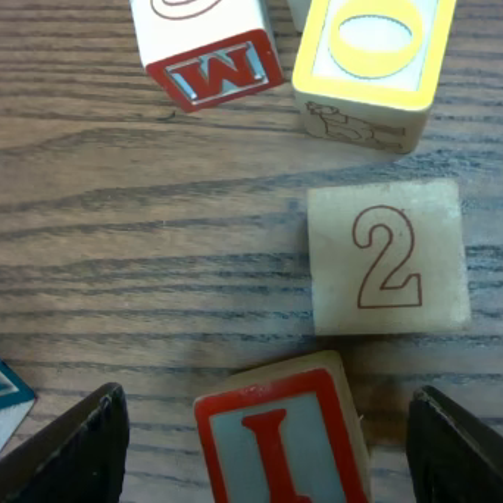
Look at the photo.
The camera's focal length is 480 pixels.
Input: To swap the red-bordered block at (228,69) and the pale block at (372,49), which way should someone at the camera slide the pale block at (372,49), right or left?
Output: Left.
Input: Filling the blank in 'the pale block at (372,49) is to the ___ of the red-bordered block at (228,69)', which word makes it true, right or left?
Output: Right.
